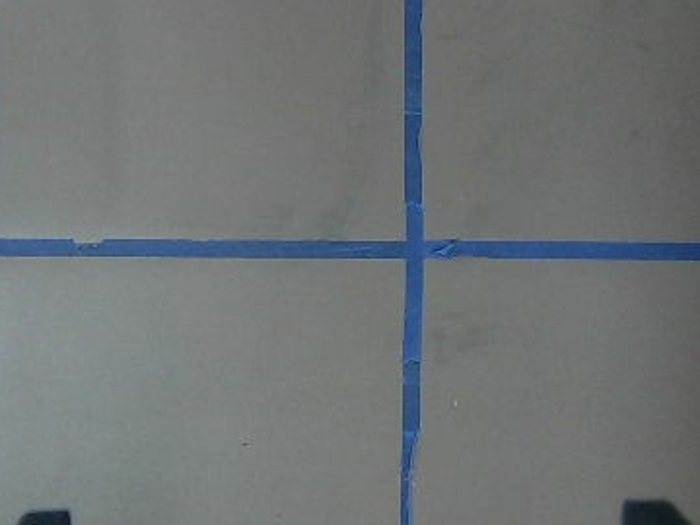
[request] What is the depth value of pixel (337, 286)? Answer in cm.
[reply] 50.5 centimeters
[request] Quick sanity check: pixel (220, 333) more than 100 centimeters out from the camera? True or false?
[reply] False
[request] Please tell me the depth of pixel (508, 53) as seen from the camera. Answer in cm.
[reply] 50.9 centimeters
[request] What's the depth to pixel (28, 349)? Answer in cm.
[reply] 49.0 centimeters
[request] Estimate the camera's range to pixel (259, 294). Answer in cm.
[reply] 50.1 centimeters
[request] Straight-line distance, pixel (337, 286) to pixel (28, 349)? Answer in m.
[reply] 0.175 meters
